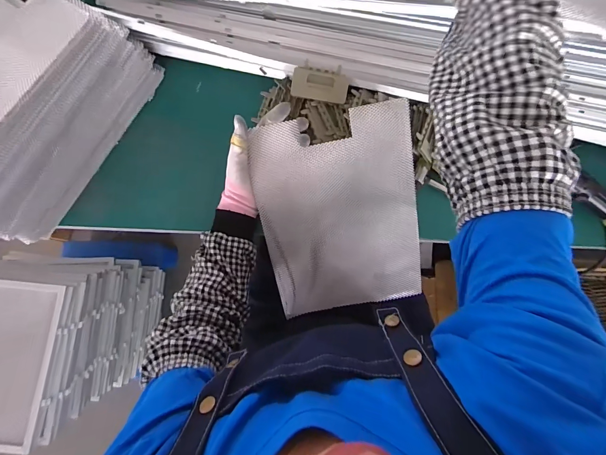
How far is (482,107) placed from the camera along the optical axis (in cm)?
28.0

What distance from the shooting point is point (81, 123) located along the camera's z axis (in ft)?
1.49

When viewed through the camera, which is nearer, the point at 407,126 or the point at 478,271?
the point at 478,271

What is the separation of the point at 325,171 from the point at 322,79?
13.8 cm

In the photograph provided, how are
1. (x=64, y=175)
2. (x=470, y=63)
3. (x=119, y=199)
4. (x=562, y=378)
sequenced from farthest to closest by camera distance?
(x=119, y=199), (x=64, y=175), (x=470, y=63), (x=562, y=378)

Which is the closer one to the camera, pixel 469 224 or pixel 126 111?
pixel 469 224

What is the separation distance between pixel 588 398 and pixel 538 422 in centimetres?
3.1

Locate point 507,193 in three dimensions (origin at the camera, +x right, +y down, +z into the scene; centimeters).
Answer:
(16.3, -2.7, 25.4)

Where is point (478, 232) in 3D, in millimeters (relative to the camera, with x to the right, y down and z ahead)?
(147, 4, 267)

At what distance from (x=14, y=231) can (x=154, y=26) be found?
14.07 inches

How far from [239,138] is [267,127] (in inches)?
1.87

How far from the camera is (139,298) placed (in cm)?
81.7

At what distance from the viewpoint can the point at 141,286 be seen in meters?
0.83

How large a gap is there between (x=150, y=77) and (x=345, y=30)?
1.074ft

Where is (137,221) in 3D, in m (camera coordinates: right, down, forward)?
(-0.295, -0.011, 0.569)

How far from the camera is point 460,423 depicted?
0.20 meters

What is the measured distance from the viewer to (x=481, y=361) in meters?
0.20

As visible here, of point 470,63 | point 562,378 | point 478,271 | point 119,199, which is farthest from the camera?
point 119,199

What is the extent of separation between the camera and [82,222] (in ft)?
1.74

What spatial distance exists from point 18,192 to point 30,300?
0.742 feet

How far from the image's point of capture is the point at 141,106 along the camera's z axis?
21.15 inches

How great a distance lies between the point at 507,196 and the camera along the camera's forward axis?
0.25 metres

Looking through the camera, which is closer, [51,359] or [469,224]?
[469,224]
